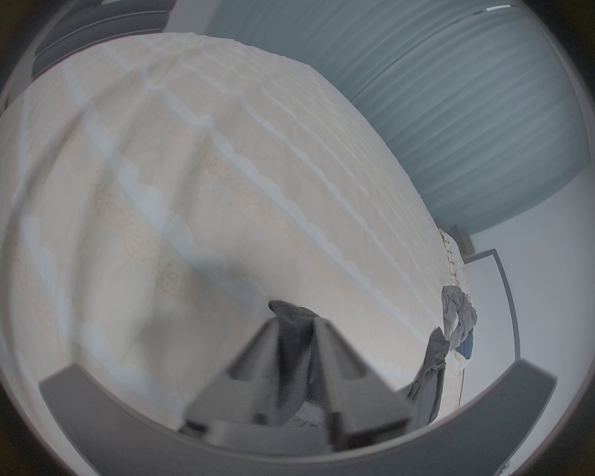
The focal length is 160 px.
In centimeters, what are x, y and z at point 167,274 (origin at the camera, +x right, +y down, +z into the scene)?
(-6.8, 1.9, 7.0)

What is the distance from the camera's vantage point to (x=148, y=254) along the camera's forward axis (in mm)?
67

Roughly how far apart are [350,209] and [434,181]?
4.806 ft

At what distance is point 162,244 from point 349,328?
15.7cm

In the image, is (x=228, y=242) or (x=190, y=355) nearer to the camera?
(x=190, y=355)

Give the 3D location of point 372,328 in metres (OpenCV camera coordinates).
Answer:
(0.082, 0.097, 0.150)

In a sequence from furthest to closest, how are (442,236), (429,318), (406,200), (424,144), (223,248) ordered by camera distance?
(442,236)
(424,144)
(406,200)
(429,318)
(223,248)

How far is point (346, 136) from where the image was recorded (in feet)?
1.066

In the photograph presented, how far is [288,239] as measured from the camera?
0.127 m

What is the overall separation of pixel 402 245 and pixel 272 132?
0.985 ft

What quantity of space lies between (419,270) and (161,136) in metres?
0.469

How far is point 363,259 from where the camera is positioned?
0.180 metres

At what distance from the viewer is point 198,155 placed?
0.101 m

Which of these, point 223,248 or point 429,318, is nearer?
point 223,248

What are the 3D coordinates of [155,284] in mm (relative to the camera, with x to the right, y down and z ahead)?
(-73, 24, 65)

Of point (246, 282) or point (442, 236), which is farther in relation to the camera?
point (442, 236)

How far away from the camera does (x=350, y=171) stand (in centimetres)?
25.1

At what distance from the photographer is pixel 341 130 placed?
1.043 feet

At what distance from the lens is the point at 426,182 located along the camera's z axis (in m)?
1.091

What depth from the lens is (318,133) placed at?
23.7 centimetres

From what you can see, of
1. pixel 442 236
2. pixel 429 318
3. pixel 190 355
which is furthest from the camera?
pixel 442 236

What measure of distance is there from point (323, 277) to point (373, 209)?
0.176 m

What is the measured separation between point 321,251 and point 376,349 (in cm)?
12.6
